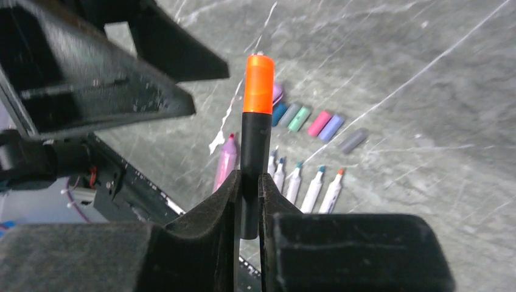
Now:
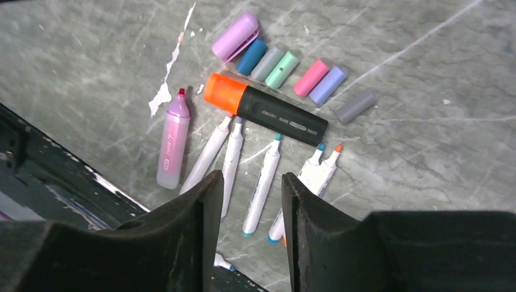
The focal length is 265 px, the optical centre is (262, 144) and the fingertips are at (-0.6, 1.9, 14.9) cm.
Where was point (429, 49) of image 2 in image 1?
[399, 100]
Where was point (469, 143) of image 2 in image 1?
[441, 165]
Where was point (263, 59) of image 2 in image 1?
[286, 112]
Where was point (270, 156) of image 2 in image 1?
[293, 180]
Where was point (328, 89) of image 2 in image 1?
[330, 130]
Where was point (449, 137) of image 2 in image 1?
[425, 162]
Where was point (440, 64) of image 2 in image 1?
[408, 110]
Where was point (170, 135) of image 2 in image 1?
[222, 166]
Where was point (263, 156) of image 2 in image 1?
[289, 181]
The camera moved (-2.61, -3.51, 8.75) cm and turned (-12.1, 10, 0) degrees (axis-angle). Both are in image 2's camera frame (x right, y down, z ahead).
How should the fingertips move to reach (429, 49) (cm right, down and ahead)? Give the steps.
In image 1: (399, 100)
Lens distortion: small
Corrected for the turn = (399, 100) rotated by (12.1, -10, 0) degrees = (351, 45)
Disparity in x = 351 - 429 = -78 px
Pixels from centre = 351 - 262 = 89 px
Depth = (focal length * move right - pixels from centre * move ahead) / disparity = (265 * (-2.61) - 89 * 8.75) / (-78) = (-691.65 - 778.75) / (-78) = -1470.4 / (-78) = 18.9 cm
Right of the camera ≈ 12.1 cm
Down from the camera ≈ -6.8 cm
Offset = (right, down, depth) - fingertips = (12.1, -6.8, 18.9) - (-0.6, 1.9, 14.9) = (12.7, -8.7, 4.0) cm
If I closed now, would that point be between the fingertips? no
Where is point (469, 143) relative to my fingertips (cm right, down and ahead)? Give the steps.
In image 1: (441, 165)
Lens distortion: small
Corrected for the turn = (441, 165) rotated by (12.1, -10, 0) degrees = (381, 109)
Disparity in x = 381 - 469 = -88 px
Pixels from centre = 381 - 262 = 119 px
Depth = (focal length * move right - pixels from centre * move ahead) / disparity = (265 * (-2.61) - 119 * 8.75) / (-88) = (-691.65 - 1041.25) / (-88) = -1732.9 / (-88) = 19.7 cm
Right of the camera ≈ 15.6 cm
Down from the camera ≈ -0.1 cm
Offset = (right, down, depth) - fingertips = (15.6, -0.1, 19.7) - (-0.6, 1.9, 14.9) = (16.2, -2.0, 4.8) cm
If I closed now, would that point be between the fingertips? no
